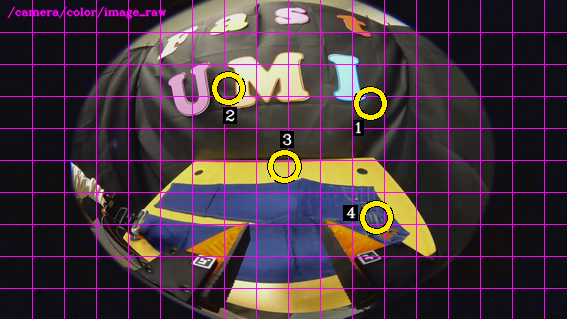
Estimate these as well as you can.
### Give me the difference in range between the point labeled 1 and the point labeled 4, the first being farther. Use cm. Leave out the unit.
23.9

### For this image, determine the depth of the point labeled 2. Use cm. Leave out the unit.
56.1

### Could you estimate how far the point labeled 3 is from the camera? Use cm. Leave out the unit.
69.6

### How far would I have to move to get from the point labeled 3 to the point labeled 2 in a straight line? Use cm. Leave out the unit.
52.5

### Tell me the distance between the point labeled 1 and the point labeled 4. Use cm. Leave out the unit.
60.8

